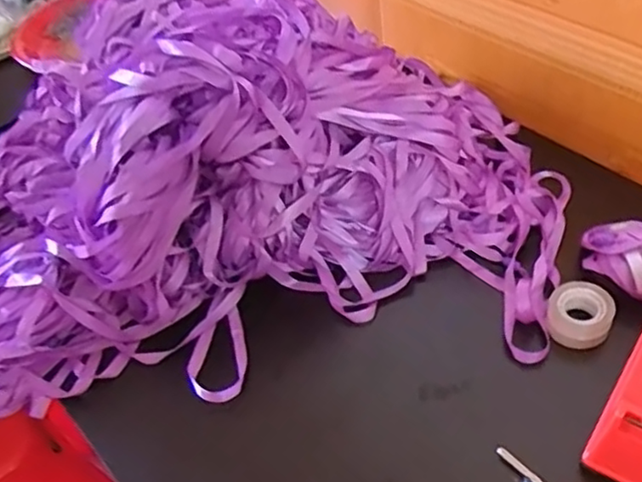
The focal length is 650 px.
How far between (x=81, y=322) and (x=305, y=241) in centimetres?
19.5

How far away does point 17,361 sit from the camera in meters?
0.532

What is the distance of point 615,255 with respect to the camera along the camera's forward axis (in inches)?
19.21

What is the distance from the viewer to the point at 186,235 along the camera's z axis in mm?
525

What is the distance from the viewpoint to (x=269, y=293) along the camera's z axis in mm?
547

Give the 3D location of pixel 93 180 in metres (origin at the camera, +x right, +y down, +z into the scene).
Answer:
(-0.167, -0.042, 0.513)

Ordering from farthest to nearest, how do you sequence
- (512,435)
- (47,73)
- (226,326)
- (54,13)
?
(54,13) → (47,73) → (226,326) → (512,435)

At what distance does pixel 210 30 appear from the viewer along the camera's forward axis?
56.6 centimetres

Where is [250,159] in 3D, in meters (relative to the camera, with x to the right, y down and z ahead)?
(-0.052, -0.060, 0.520)

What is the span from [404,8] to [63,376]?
21.00 inches

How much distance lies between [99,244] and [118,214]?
0.028 m

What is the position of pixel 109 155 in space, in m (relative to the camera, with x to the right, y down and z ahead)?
(-0.153, -0.060, 0.508)

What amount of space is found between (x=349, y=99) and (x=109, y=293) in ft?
0.851

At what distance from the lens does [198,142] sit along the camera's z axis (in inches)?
19.73

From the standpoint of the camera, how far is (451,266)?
550mm

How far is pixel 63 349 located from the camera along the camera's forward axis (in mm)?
532

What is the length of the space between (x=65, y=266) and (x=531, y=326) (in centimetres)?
38.0

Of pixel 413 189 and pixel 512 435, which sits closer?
pixel 512 435

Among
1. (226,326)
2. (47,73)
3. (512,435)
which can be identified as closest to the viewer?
(512,435)

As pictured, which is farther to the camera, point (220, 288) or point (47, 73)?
point (47, 73)

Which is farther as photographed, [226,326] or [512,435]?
[226,326]

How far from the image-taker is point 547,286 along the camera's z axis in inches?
19.95

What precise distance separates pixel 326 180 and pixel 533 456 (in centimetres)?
26.8
